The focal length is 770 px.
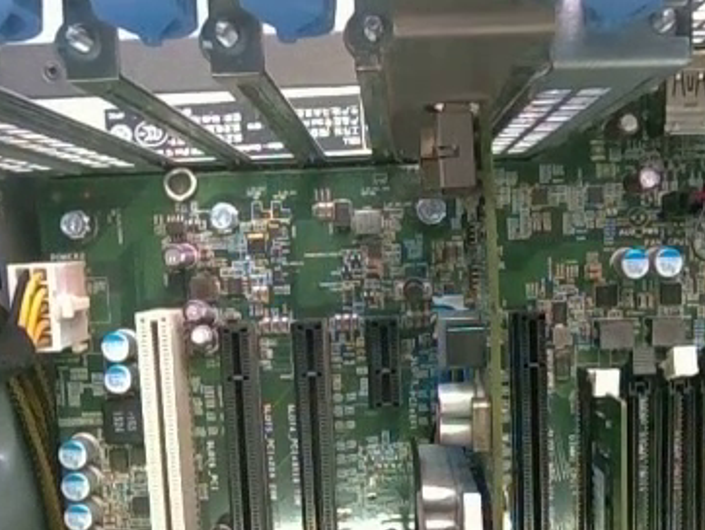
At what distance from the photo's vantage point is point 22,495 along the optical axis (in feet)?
0.709

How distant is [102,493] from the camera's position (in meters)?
0.222

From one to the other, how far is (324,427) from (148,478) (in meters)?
0.050

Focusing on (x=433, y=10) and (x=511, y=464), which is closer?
(x=433, y=10)

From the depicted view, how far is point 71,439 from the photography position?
0.718ft

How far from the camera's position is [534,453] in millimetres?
214

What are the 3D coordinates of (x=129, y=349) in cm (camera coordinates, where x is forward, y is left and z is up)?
(21.6, 6.1, -2.4)

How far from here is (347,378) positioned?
0.220 metres

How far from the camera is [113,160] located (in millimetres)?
199

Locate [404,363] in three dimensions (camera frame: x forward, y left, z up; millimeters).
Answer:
(219, -15, -28)

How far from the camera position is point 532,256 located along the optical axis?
0.217 metres

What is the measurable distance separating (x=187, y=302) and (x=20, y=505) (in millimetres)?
73

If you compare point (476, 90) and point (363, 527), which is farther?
point (363, 527)

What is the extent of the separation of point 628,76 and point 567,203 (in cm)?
10.4

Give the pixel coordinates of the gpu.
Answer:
[452,525]

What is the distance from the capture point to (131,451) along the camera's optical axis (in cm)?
22.3

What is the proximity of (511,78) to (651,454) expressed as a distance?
0.141m

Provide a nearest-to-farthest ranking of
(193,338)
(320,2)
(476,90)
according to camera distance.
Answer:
(320,2), (476,90), (193,338)
